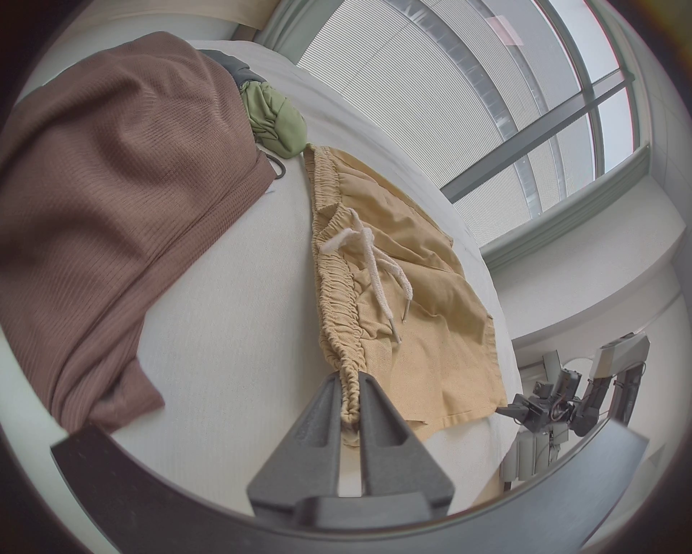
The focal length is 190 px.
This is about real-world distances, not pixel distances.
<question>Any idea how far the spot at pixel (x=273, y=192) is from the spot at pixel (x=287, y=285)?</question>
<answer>10.1 cm</answer>
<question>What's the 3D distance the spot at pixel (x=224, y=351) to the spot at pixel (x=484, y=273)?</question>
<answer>114.0 cm</answer>
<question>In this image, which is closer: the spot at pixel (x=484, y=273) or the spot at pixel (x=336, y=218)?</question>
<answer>The spot at pixel (x=336, y=218)</answer>
